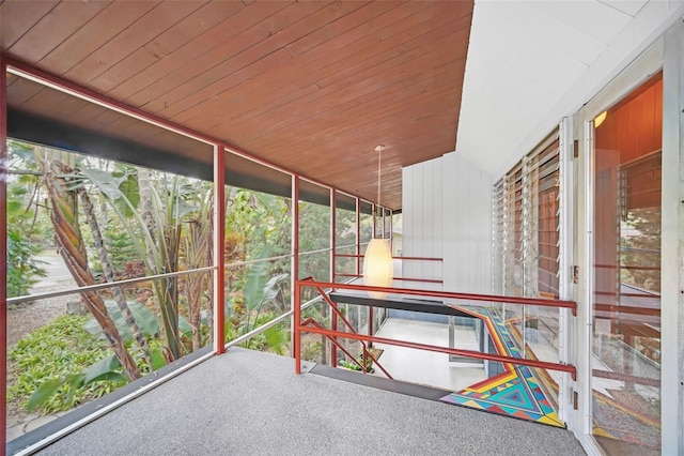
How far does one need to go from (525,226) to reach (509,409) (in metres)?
1.71

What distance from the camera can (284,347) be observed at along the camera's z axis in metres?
6.19

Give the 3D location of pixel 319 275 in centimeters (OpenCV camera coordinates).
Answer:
(-67, 138, 800)

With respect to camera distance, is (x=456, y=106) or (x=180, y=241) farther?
(x=180, y=241)

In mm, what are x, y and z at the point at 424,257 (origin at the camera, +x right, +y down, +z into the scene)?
(1744, 619, 5785)

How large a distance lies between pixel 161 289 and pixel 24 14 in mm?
2775

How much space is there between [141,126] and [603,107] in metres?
3.15

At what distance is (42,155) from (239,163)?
5.99 ft

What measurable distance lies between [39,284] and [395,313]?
7556mm

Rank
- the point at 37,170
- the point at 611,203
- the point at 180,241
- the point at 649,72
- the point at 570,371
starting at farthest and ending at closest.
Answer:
the point at 180,241
the point at 37,170
the point at 570,371
the point at 611,203
the point at 649,72

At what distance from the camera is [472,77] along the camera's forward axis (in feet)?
7.97

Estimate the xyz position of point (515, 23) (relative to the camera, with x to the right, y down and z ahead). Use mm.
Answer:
(995, -1172, 1573)

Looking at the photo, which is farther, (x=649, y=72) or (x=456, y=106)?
(x=456, y=106)

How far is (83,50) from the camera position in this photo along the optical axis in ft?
4.97

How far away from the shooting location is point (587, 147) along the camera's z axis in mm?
1581

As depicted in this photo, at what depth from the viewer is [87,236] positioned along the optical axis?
3.14 m

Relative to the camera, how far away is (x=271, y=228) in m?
7.11

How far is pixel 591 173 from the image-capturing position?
155 centimetres

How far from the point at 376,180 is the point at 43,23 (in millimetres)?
5721

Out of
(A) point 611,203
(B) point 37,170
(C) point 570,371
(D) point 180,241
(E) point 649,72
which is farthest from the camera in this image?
(D) point 180,241

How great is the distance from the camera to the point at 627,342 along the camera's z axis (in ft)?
4.15

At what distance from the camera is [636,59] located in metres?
1.16
